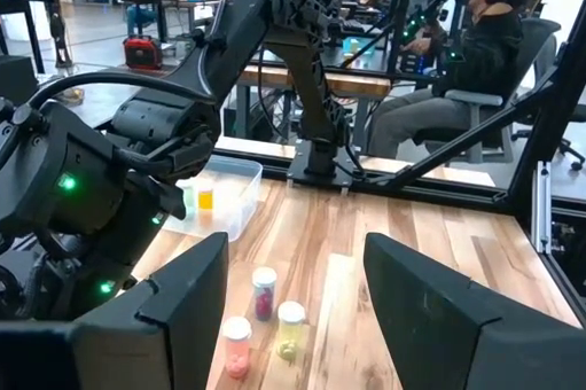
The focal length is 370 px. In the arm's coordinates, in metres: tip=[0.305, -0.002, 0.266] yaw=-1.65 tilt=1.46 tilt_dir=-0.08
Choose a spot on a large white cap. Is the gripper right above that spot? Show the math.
Large white cap: at (263, 275)
Going straight down, the gripper lands: below the picture
Error right in the picture ≈ -0.010 m
Error up in the picture ≈ 0.252 m
Picture right, in the arm's axes = (cos(yaw), sin(yaw)) = (cos(-1.65), sin(-1.65)) = (-0.079, -0.997)
Picture up, in the arm's axes = (-sin(yaw), cos(yaw)) = (0.997, -0.079)
Move = error right · picture right + error up · picture up = -0.010 · (-0.079, -0.997) + 0.252 · (0.997, -0.079) = (0.252, -0.010) m
Target = tip + move = (0.305, -0.002) + (0.252, -0.010) = (0.557, -0.012) m
Distance to move = √(0.252² + (-0.010)²) = 0.252 m
Lined up (within 0.02 m)? 0.252 ≥ 0.02, so no
